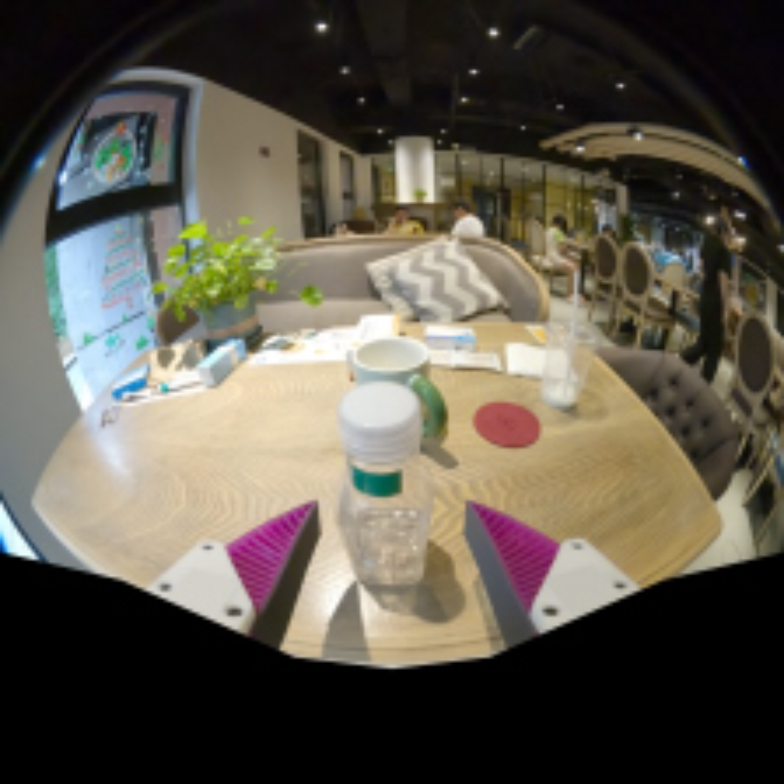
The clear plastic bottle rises 164 millimeters from the table.
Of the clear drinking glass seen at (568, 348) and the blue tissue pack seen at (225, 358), the clear drinking glass is taller.
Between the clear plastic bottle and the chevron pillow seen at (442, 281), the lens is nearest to the clear plastic bottle.
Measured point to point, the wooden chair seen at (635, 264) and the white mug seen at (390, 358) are 2580 millimeters apart.
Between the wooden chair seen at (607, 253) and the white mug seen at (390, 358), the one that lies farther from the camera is the wooden chair.
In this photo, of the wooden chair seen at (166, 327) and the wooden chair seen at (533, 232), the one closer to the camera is the wooden chair seen at (166, 327).
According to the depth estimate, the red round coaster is 369 millimeters from the camera.
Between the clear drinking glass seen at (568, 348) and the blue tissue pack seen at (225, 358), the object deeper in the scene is the blue tissue pack.
